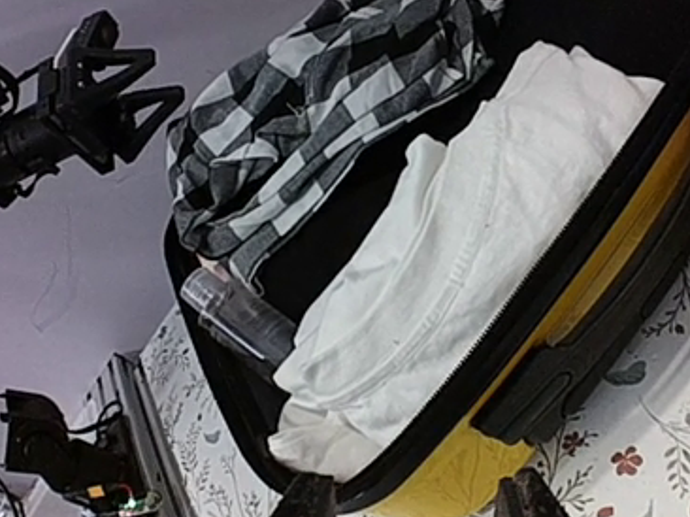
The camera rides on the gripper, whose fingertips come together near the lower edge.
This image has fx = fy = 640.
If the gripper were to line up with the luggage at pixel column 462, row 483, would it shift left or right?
right
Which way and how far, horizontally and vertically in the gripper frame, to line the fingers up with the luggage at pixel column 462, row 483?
right by 2.7 cm, then down by 17.7 cm
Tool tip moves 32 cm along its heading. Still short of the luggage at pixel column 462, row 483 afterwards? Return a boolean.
false
